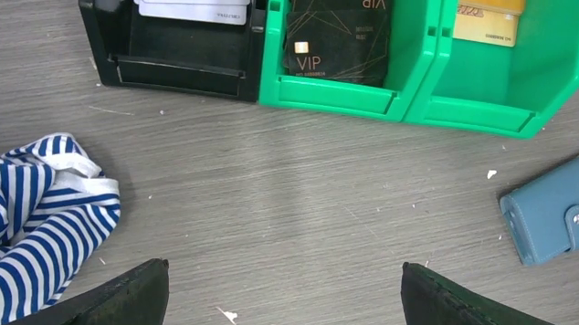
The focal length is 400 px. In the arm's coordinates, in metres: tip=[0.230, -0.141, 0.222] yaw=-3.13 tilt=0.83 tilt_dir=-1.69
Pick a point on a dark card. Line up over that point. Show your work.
Dark card: at (337, 40)
Going straight down, the gripper lands at: (255, 229)
Error right in the image: about 0.069 m
Error up in the image: about 0.160 m
Image right, in the arm's axes = (cos(yaw), sin(yaw)) = (cos(-3.13), sin(-3.13)) = (-1.000, -0.012)
Image up, in the arm's axes = (-sin(yaw), cos(yaw)) = (0.012, -1.000)
Move = error right * image right + error up * image up = 0.069 * (-1.000, -0.012) + 0.160 * (0.012, -1.000) = (-0.067, -0.161) m
Goal = tip + move = (0.230, -0.141) + (-0.067, -0.161) = (0.163, -0.302) m
Distance to move = sqrt((-0.067)^2 + (-0.161)^2) = 0.174 m
Lined up already (within 0.02 m)? 0.174 >= 0.02, so no
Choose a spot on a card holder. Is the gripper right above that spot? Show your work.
Card holder: at (565, 206)
Going straight down, the gripper lands at: (255, 229)
Error right in the image: about 0.284 m
Error up in the image: about 0.019 m
Image right, in the arm's axes = (cos(yaw), sin(yaw)) = (cos(-3.13), sin(-3.13)) = (-1.000, -0.012)
Image up, in the arm's axes = (-sin(yaw), cos(yaw)) = (0.012, -1.000)
Move = error right * image right + error up * image up = 0.284 * (-1.000, -0.012) + 0.019 * (0.012, -1.000) = (-0.284, -0.022) m
Goal = tip + move = (0.230, -0.141) + (-0.284, -0.022) = (-0.054, -0.163) m
Distance to move = sqrt((-0.284)^2 + (-0.022)^2) = 0.285 m
Lined up (within 0.02 m)? 0.285 >= 0.02, so no
